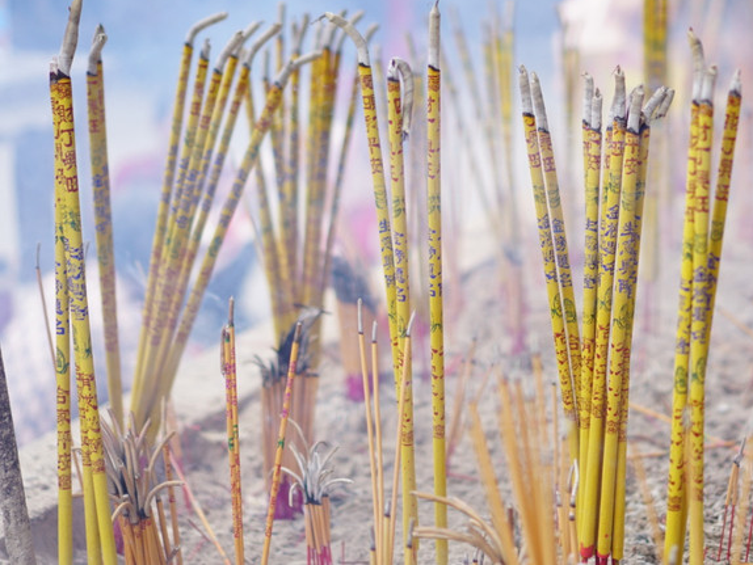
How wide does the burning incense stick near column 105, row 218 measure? 1.1 cm.
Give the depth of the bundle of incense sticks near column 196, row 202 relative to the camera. 83.1 cm.
